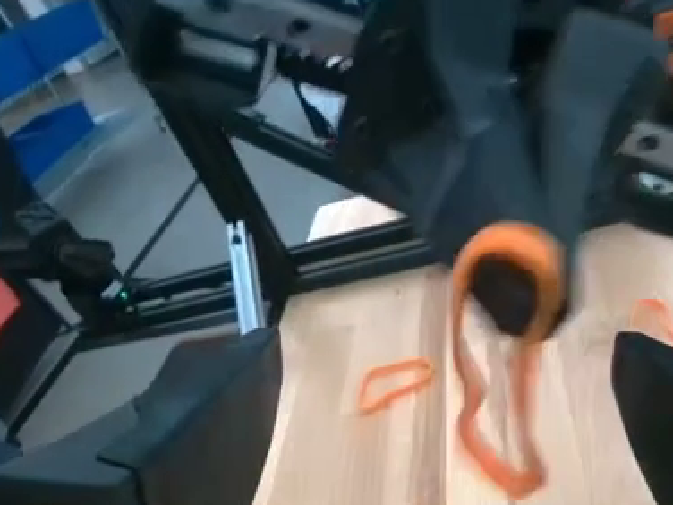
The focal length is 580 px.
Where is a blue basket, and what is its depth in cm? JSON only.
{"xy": [63, 33], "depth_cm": 372.8}
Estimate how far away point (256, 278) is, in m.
0.597
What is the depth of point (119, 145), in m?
4.314
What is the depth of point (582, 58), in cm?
13.3
